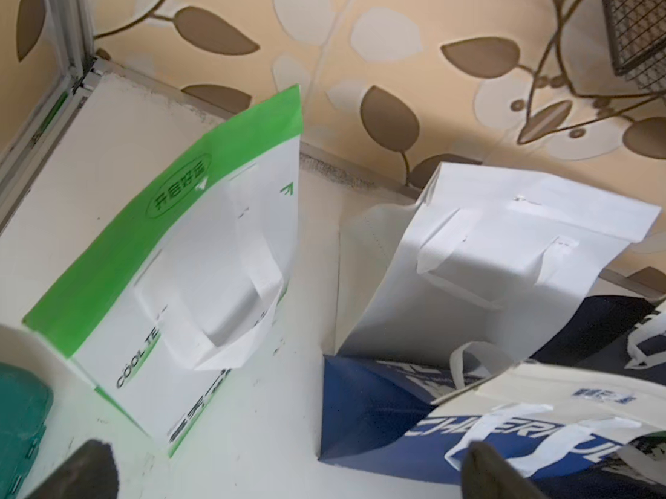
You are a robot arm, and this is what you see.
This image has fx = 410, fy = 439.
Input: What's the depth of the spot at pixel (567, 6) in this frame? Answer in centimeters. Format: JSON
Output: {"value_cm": 41.6}
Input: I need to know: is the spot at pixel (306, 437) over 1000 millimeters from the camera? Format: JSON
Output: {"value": false}
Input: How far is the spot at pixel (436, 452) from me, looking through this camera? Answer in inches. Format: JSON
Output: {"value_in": 13.7}
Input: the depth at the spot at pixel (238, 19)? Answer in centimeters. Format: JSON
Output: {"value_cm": 46.1}
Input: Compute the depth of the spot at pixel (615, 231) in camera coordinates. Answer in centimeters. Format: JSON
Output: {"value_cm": 40.6}
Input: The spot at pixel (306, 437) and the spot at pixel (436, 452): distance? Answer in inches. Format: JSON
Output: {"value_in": 5.7}
